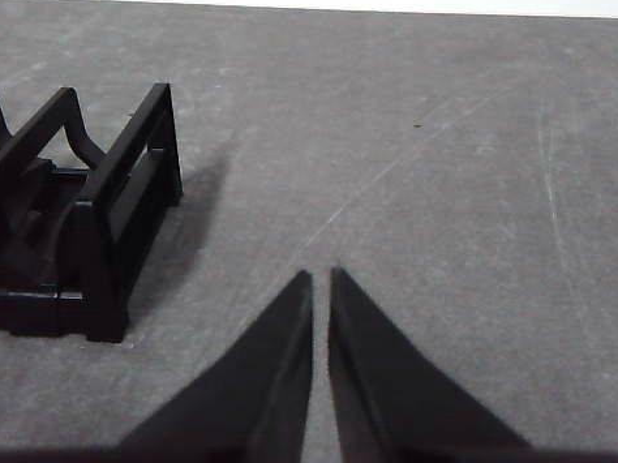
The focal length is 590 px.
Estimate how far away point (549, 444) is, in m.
0.236
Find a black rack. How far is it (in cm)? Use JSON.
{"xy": [20, 244], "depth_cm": 26.6}
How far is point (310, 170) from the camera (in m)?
0.406
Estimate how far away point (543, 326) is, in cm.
28.9
